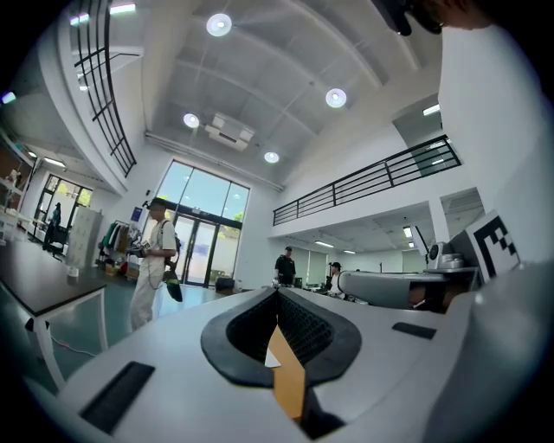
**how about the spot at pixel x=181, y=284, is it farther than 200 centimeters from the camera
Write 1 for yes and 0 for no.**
1

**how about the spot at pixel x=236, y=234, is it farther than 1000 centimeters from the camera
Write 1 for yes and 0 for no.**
0

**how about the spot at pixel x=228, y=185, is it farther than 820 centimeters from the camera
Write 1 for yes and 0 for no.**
0

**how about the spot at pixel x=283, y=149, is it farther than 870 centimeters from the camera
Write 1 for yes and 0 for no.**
0

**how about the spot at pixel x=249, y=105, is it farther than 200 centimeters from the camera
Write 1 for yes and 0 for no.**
1

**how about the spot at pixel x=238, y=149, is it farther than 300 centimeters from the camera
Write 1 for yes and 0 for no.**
1

